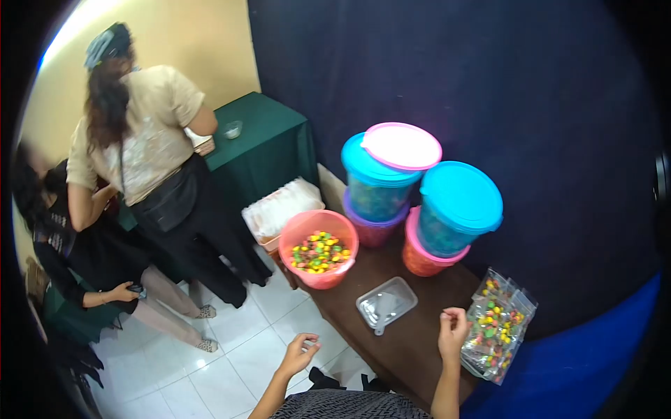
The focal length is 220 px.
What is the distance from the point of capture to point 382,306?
22.98 inches

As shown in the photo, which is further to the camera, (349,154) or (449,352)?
(349,154)

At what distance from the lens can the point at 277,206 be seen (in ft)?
2.882

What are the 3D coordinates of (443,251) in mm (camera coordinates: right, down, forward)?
(263, 126, 497)

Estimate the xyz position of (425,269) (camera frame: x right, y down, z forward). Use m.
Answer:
(0.260, 0.205, 0.605)

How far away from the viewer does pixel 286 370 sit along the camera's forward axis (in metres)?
0.311

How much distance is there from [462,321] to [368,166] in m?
0.400

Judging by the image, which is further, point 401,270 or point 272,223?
point 272,223

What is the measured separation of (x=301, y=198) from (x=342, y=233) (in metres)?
0.259

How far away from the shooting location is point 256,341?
996mm

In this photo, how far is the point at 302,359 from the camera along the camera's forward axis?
0.337 metres

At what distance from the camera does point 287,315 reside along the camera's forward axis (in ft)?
3.655

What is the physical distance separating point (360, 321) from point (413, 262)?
0.244m

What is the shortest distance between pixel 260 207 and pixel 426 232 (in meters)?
0.687

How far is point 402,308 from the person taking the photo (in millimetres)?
575

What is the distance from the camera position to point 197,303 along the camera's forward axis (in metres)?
1.123

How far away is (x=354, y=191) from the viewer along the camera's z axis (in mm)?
573

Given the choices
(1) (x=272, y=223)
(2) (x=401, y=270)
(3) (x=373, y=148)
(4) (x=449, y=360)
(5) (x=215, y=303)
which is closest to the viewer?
(4) (x=449, y=360)

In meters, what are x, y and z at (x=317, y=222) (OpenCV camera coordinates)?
(-0.075, 0.065, 0.697)

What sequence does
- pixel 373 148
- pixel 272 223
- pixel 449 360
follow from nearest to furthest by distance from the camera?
pixel 449 360
pixel 373 148
pixel 272 223

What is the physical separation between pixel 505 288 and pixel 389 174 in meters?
0.533

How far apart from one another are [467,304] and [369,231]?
0.405 m

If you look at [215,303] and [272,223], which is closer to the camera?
[272,223]
